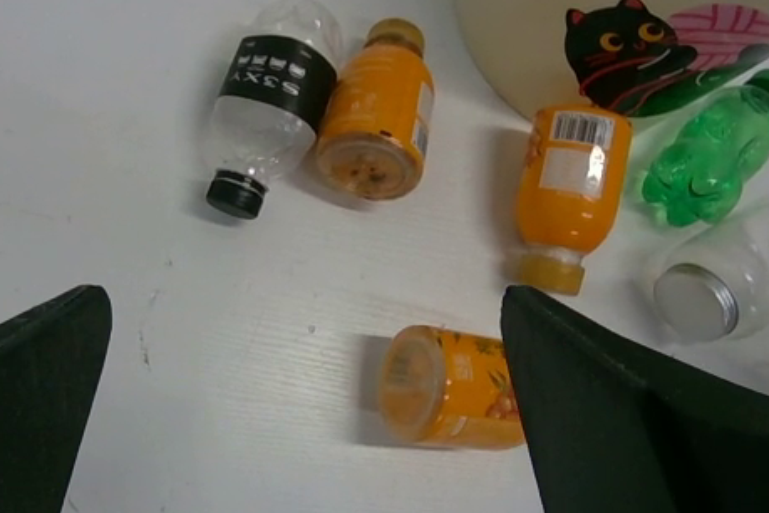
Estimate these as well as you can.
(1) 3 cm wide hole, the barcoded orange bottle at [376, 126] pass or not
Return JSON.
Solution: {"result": false}
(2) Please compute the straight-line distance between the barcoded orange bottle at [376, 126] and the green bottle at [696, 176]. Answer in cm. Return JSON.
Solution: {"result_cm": 24.6}
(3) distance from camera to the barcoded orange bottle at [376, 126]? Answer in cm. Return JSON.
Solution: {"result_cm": 36.1}
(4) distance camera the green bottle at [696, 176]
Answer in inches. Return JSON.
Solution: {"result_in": 17.7}
